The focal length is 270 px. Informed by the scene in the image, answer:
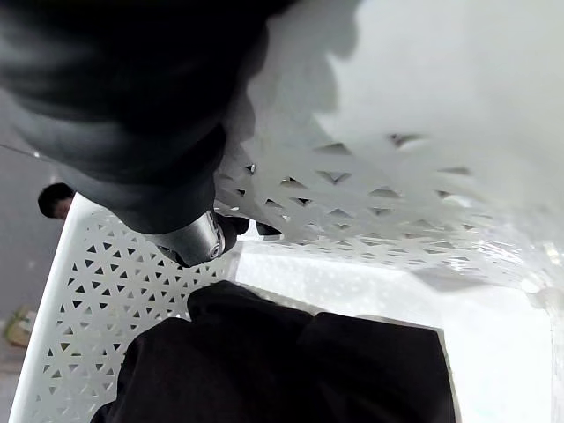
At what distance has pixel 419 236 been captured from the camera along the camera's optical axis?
0.340 ft

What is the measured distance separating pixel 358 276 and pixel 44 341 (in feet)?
0.750

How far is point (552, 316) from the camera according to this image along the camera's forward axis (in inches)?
5.92

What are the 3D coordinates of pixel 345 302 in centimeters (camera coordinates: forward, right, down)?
(23.3, 6.2, 7.1)

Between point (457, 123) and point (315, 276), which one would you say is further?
point (315, 276)

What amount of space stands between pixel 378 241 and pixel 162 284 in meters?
0.186

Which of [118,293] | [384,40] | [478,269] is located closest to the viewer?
[384,40]

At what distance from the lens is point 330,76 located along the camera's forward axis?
1.66 inches

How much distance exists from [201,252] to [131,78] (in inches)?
2.70

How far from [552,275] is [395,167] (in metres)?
0.094

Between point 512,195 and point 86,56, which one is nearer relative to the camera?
point 86,56

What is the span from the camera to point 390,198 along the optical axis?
0.250 feet

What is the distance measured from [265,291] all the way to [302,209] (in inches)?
7.53

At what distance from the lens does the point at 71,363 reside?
18.1 cm

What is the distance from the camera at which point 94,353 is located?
7.50 inches

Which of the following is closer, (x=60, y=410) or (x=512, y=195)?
(x=512, y=195)

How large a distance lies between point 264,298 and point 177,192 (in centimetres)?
20.8

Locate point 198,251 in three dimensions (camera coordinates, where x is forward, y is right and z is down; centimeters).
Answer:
(9.9, -2.8, 1.1)

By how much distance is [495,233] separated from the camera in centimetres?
8.4

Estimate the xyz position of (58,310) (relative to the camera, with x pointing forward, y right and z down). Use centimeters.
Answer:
(17.7, -14.5, 6.0)

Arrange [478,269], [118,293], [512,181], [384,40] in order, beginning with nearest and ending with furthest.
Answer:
1. [384,40]
2. [512,181]
3. [478,269]
4. [118,293]

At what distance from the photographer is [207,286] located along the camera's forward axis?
26.5 centimetres

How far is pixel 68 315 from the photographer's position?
0.589 ft
